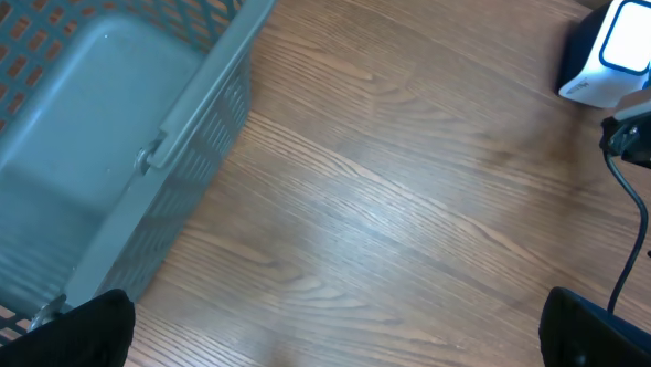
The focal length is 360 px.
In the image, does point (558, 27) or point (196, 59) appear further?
point (558, 27)

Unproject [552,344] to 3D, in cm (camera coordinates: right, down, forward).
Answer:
(5.7, 4.1, 8.9)

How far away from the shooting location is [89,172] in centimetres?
45.1

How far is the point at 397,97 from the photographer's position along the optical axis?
0.498 meters

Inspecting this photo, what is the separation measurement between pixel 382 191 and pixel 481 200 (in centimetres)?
14.0

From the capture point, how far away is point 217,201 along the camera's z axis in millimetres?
463

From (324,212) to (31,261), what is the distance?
36.4 cm

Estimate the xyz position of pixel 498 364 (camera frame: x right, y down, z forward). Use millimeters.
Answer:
(229, 239, 471)

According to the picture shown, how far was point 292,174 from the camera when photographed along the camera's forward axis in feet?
1.557

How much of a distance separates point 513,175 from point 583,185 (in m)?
0.106

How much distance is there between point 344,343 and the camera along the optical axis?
45.8cm

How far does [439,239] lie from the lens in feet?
1.582

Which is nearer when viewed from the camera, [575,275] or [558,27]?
[575,275]

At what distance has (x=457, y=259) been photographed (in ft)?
1.579

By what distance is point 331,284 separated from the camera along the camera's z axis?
464 mm

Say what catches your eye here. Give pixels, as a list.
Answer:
- grey mesh basket (93, 149)

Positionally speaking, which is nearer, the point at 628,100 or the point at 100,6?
the point at 628,100

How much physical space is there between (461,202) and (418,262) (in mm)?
101
